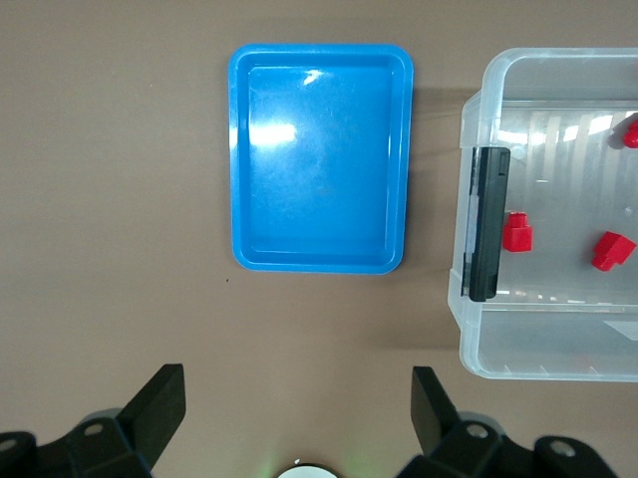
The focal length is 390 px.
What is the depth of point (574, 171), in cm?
58.3
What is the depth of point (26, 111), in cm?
59.4
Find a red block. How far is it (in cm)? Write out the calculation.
Pixel: (516, 231)
Edge pixels: (517, 212), (517, 252)
Apparent size = 252 - 212 = 40 px
Real size ~ 6.0 cm
Depth = focal length * real size / apparent size = 390 * 6.0 / 40 = 58.5 cm
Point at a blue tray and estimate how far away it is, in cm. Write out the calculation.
Pixel: (320, 112)
Edge pixels: (320, 45), (320, 271)
Apparent size = 271 - 45 = 226 px
Real size ~ 32.7 cm
Depth = focal length * real size / apparent size = 390 * 32.7 / 226 = 56.4 cm
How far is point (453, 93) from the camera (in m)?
0.565
